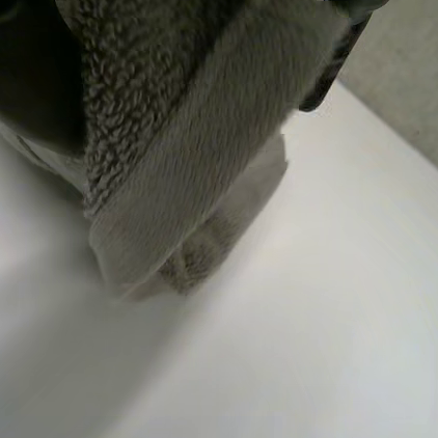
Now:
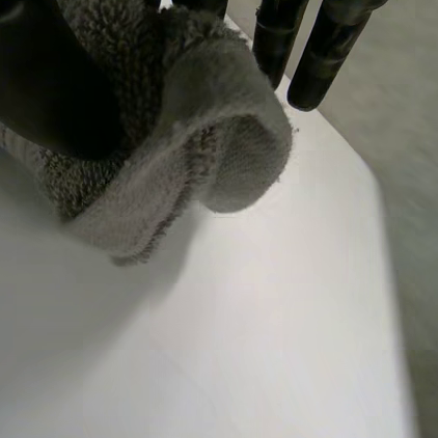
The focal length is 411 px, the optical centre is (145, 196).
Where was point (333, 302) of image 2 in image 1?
out of view
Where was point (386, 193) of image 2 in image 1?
out of view
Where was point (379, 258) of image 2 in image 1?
out of view
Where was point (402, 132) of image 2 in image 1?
out of view
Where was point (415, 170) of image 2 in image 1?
out of view
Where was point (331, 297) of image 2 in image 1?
out of view
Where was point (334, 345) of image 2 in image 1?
out of view
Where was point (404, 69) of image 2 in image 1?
out of view
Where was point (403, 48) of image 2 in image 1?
out of view
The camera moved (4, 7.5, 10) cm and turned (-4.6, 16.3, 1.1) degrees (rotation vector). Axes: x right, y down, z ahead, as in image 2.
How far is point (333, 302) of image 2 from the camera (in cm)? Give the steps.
In image 1: out of view, so can't triangulate
Depth ≈ 27.0 cm
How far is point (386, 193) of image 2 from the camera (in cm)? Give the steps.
In image 1: out of view, so can't triangulate
Depth ≈ 62.1 cm
